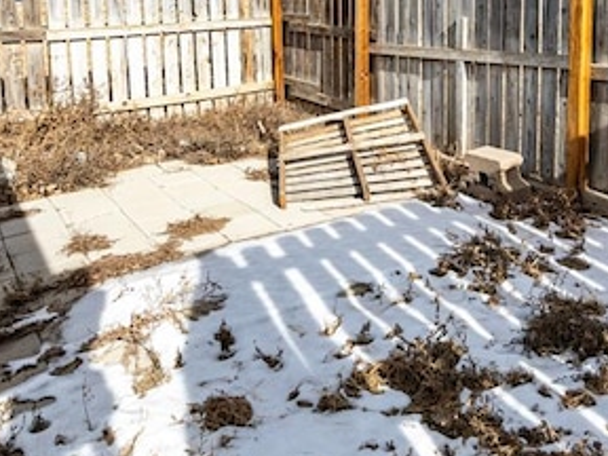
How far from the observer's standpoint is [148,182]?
6589 millimetres

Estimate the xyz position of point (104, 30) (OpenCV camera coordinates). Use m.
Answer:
(-2.10, -2.13, 8.00)

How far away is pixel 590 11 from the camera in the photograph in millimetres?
4386

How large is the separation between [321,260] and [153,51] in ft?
15.6

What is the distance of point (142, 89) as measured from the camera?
8324 millimetres

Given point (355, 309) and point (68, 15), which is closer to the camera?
point (355, 309)

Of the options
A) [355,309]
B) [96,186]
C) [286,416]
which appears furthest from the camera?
[96,186]

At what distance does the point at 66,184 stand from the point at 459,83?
3414 millimetres

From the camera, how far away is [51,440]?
2.91 m

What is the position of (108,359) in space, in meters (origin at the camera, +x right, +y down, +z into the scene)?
(-0.84, 0.56, 3.48)

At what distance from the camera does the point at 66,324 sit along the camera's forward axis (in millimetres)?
3929

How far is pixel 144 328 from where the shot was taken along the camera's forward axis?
372cm

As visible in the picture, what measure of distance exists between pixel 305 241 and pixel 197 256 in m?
0.66

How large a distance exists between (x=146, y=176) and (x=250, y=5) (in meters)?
2.97

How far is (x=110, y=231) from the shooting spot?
5368mm

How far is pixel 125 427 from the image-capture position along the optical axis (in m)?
2.93

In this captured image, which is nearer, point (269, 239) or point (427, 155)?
point (269, 239)

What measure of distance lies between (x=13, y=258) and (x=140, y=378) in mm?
2121

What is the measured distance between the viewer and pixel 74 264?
4764mm

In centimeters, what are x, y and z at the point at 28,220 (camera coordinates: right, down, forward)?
(-198, -9, 574)

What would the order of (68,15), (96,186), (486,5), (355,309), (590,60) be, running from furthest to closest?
(68,15), (96,186), (486,5), (590,60), (355,309)

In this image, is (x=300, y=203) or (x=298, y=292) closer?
(x=298, y=292)

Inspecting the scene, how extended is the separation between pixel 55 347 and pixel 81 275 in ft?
2.98
